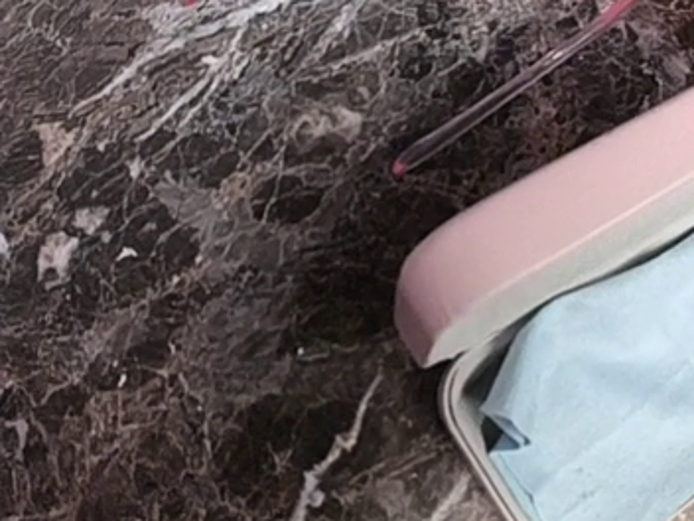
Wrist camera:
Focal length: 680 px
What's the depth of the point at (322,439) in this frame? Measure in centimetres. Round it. 18 centimetres.
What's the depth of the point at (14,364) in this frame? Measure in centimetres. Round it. 18 centimetres.
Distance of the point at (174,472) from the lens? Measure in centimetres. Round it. 17 centimetres.
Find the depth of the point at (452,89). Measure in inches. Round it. 8 inches.
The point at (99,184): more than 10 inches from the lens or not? No.
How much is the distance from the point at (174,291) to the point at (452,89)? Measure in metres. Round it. 0.10 metres.
